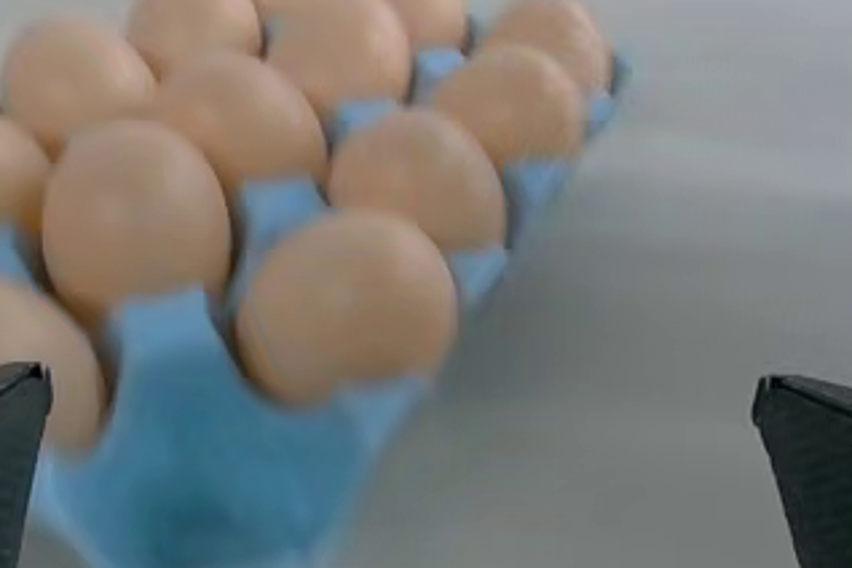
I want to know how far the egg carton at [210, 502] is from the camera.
The egg carton at [210, 502] sits about 18.7 cm away.

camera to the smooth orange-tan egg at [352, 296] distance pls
Estimated at 19.9 cm.

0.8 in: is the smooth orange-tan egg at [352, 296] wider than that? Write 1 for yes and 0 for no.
1

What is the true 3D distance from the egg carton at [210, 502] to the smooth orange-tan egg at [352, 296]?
Around 4.6 cm.

